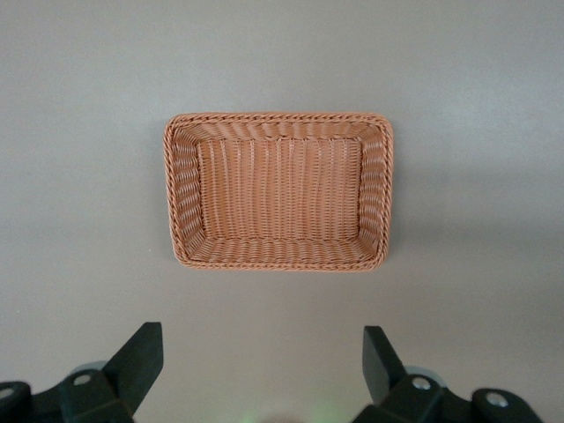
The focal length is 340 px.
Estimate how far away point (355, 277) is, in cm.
61.7
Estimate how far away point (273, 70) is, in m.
0.547
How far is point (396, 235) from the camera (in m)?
0.598
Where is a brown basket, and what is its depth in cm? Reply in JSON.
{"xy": [286, 191], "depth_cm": 58.6}
